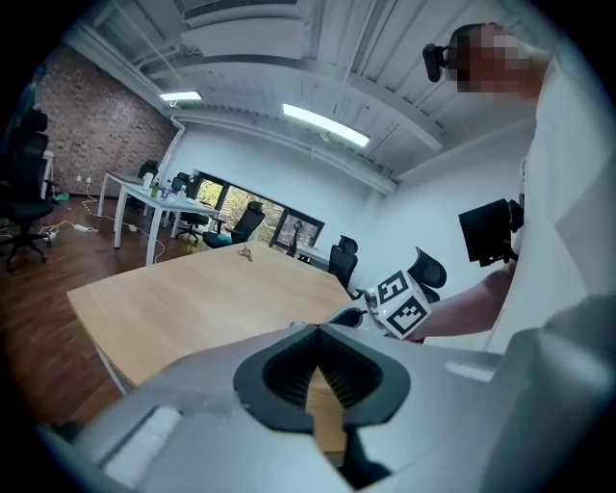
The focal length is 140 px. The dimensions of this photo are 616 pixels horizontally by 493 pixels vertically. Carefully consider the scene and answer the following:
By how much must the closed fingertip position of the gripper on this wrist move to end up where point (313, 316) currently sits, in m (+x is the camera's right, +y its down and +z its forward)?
(0.003, 0.192, 0.382)

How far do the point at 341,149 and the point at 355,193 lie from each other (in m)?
0.94

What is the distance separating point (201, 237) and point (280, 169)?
2.13 m

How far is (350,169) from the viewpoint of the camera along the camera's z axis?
7.613 feet

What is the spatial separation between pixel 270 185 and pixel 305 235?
1.29m

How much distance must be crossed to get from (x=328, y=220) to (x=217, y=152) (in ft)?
10.06

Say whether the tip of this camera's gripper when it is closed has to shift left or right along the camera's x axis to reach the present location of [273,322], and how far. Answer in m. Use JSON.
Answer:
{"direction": "left", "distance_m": 0.109}

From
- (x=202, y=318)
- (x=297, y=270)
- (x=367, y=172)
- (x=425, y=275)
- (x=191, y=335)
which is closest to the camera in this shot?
(x=191, y=335)

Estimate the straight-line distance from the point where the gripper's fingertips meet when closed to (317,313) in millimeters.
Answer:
459

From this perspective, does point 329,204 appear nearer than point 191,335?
No

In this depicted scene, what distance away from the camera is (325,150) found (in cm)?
217.8

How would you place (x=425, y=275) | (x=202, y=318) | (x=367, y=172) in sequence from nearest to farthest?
(x=202, y=318) < (x=425, y=275) < (x=367, y=172)

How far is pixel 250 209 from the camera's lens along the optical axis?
6.408ft

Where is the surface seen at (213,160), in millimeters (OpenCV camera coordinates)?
(-2263, -2046, 2716)

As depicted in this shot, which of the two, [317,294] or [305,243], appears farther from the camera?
[305,243]

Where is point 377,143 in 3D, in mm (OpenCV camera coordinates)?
(1152, -1779, 2041)

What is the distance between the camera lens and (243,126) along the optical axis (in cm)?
224.1

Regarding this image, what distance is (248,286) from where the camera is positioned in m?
0.49

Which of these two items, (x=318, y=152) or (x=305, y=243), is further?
(x=305, y=243)

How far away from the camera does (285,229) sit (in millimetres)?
3126

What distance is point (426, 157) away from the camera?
143.9cm

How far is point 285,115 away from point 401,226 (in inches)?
110.51

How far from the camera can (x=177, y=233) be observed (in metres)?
2.03

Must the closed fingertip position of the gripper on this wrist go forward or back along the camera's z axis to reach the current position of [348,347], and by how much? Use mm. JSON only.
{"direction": "back", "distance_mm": 37}

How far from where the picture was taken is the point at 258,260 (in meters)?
0.80

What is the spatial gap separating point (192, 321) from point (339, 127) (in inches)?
81.25

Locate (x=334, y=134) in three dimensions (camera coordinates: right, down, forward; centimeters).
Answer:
(45.3, -213.5, 230.2)
